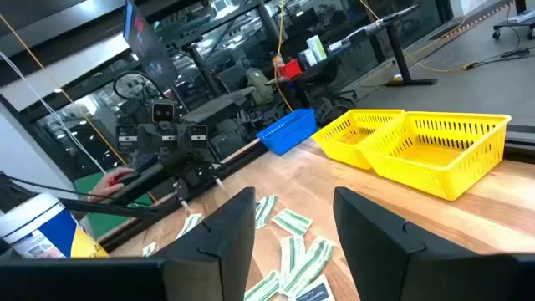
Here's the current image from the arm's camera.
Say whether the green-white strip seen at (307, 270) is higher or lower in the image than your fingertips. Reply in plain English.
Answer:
In the image, the green-white strip seen at (307, 270) appears lower than the fingertips.
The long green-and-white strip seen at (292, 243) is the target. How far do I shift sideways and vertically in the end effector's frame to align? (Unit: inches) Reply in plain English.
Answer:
Aligning the claw with the long green-and-white strip seen at (292, 243) in the gripper's own frame takes 0.7 in right and 7.7 in down.
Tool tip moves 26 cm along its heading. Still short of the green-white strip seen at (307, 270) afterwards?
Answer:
No
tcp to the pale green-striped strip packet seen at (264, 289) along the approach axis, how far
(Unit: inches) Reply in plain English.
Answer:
Projected onto the approach axis, the distance from the fingertips to the pale green-striped strip packet seen at (264, 289) comes to 5.9 in.
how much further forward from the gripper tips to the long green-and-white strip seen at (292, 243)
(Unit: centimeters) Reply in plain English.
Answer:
The long green-and-white strip seen at (292, 243) lies ahead of the gripper tips, along the gripper axis, by 20.9 cm.
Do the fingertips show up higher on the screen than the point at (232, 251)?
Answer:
Yes.
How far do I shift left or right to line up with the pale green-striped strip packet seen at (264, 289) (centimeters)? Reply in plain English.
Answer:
The arm's lateral step to align the jaws with the pale green-striped strip packet seen at (264, 289) is 2.1 cm left.
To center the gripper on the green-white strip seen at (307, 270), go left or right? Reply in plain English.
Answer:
Compared with the jaws, the green-white strip seen at (307, 270) is off to the right.
